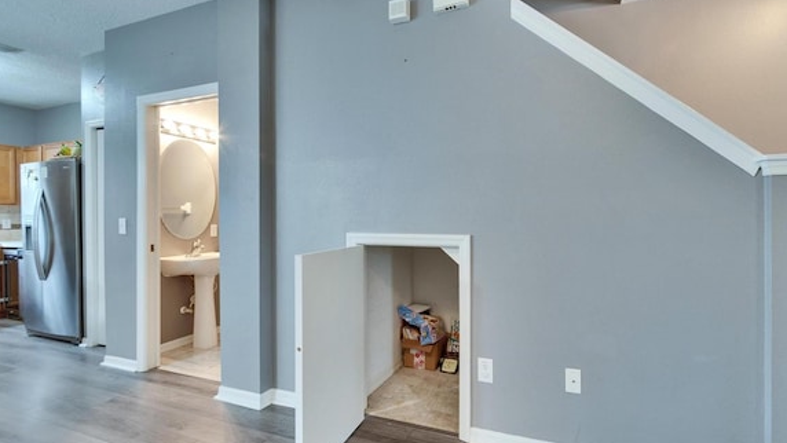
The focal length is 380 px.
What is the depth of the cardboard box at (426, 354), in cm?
301.0
